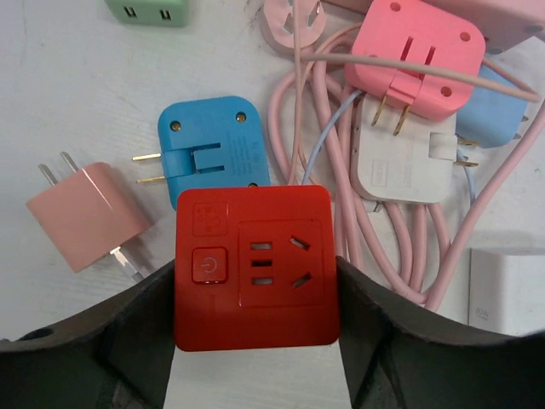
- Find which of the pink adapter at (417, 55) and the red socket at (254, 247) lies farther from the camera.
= pink adapter
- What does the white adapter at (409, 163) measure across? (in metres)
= 0.058
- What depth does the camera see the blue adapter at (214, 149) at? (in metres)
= 0.181
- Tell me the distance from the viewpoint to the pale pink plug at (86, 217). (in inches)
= 6.4
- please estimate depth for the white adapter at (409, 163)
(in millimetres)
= 181
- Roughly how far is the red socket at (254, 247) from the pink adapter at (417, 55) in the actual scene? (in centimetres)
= 13.2
